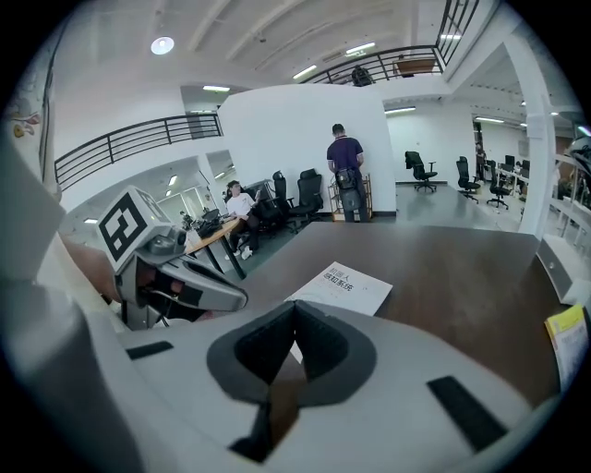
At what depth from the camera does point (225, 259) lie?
244.9 centimetres

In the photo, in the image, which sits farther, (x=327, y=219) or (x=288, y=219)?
(x=288, y=219)

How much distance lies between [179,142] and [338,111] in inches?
154.72

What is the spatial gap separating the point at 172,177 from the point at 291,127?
414.5 centimetres

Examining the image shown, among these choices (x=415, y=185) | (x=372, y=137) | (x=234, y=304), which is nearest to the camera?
(x=234, y=304)

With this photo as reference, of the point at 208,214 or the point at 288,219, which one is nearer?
the point at 208,214

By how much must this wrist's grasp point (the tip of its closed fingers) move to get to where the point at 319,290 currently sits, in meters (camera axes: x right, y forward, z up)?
(0.074, 0.255, -0.097)

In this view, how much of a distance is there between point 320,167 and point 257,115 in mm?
2106

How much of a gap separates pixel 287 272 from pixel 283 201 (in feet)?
7.393

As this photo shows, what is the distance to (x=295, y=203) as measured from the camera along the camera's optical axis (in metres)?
3.210

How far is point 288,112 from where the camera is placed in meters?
2.301

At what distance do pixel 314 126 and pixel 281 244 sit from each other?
2312mm

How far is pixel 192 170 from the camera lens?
4124 millimetres

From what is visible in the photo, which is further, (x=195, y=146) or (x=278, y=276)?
(x=195, y=146)

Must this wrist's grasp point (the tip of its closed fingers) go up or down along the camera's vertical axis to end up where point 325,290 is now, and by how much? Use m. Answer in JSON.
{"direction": "down", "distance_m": 0.095}

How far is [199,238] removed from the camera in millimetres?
1128

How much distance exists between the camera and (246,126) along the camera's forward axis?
299.4cm

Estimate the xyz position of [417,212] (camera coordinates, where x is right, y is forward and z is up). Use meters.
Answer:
(2.308, 2.116, 0.427)

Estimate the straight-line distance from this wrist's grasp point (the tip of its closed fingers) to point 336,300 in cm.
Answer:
26.1

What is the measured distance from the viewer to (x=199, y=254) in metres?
3.295

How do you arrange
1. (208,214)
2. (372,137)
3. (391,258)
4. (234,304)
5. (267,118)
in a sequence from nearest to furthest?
(234,304) < (391,258) < (208,214) < (372,137) < (267,118)

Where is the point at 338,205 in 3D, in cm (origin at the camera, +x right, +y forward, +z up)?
(85.2, 266.2, 59.6)

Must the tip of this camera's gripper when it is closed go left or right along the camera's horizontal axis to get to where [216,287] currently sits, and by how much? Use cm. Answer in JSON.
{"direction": "left", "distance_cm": 7.9}

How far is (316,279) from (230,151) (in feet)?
15.636

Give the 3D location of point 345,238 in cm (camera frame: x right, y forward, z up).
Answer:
(21.4, 57.1, -1.4)

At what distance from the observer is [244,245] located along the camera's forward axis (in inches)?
110.71

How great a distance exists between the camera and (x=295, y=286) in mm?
404
